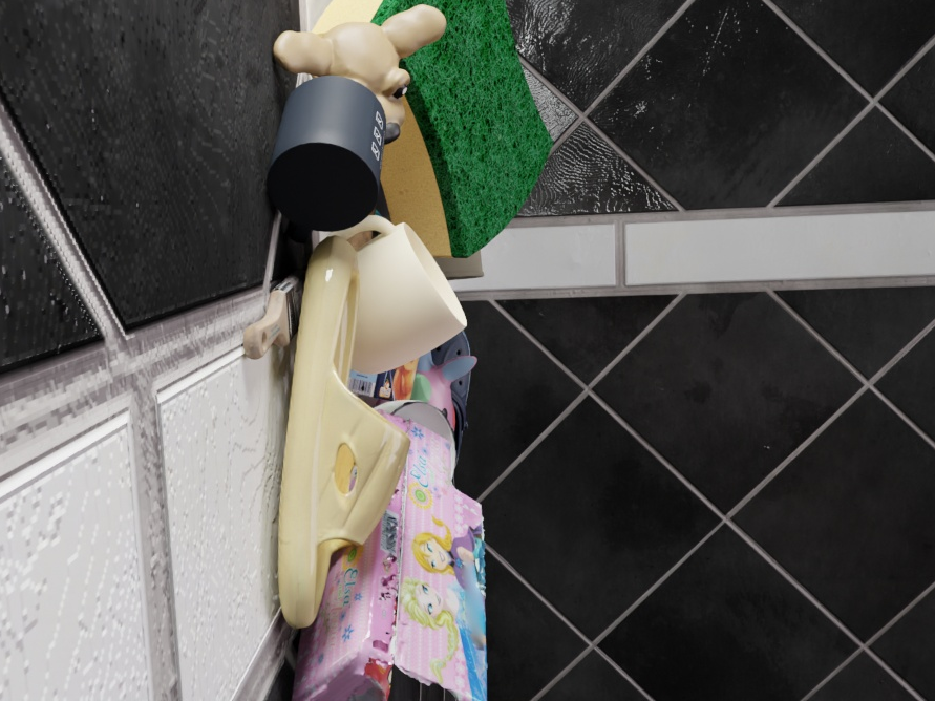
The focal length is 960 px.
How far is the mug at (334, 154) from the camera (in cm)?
64.6
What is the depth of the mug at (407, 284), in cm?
74.5
